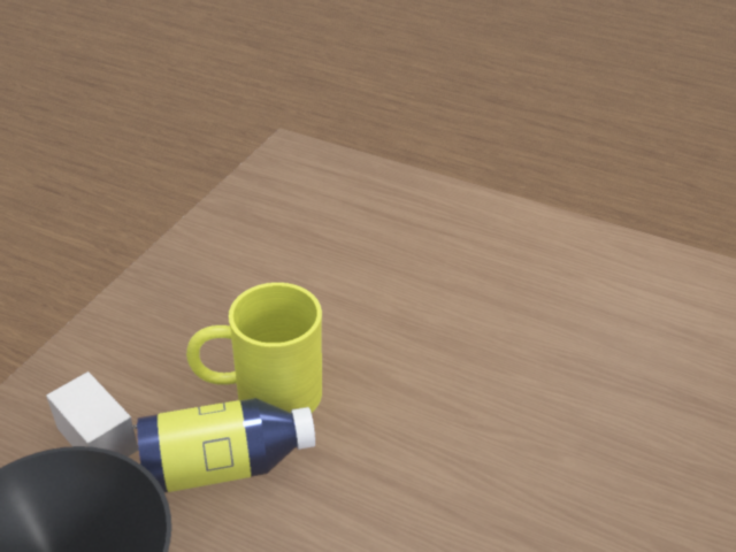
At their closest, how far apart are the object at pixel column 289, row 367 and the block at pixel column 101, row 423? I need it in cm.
6.2

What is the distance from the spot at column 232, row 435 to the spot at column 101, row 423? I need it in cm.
10.4

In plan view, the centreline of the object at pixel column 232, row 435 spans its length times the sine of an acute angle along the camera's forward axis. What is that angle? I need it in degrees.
14

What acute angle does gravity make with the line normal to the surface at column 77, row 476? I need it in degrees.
57

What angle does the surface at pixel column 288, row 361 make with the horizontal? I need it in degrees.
90

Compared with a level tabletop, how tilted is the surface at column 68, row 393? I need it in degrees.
0

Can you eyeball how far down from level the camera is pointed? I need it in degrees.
41

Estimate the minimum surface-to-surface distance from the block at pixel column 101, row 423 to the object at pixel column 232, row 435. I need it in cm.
0.6

